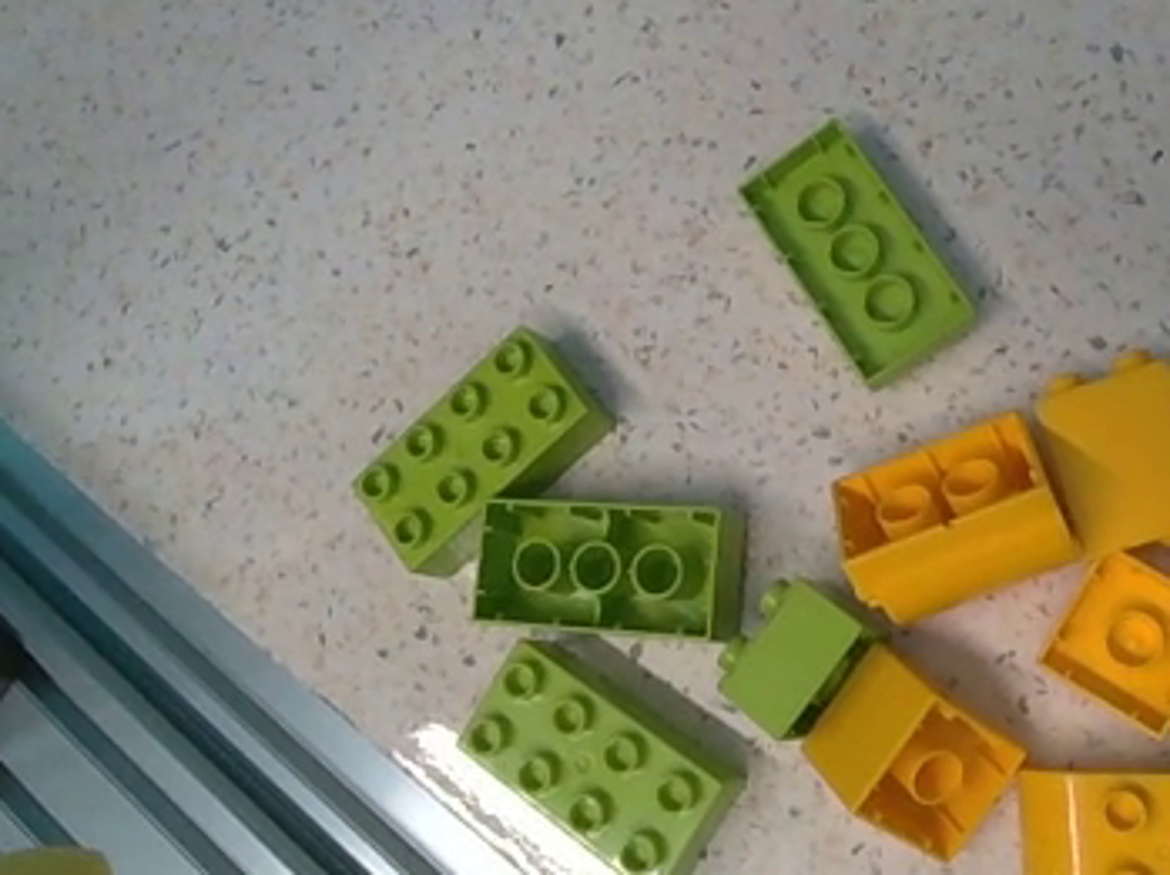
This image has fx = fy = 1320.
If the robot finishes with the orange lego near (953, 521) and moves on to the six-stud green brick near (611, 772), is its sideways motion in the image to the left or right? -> left
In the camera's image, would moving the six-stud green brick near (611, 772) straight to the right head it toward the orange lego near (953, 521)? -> yes
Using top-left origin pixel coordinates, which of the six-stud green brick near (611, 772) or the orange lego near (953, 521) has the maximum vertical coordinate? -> the six-stud green brick
